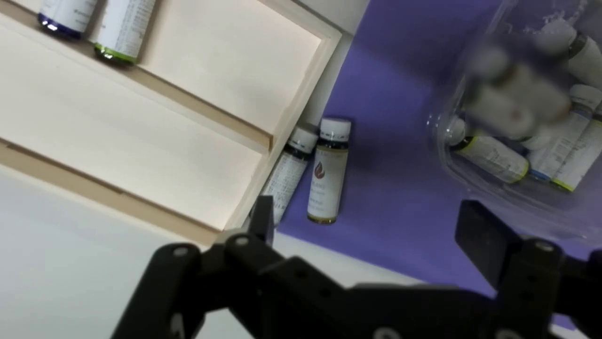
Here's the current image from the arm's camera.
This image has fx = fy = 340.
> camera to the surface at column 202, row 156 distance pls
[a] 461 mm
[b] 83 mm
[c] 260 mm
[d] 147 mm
[c] 260 mm
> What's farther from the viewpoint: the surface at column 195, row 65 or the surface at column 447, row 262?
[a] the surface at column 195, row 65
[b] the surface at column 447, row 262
[b] the surface at column 447, row 262
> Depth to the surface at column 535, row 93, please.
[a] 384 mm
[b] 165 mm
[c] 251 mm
[c] 251 mm
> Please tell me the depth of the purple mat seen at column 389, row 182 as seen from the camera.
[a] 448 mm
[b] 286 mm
[b] 286 mm
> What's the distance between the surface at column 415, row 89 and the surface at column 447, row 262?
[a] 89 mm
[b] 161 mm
[b] 161 mm
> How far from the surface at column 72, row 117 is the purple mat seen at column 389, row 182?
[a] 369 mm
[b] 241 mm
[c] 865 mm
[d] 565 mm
[b] 241 mm
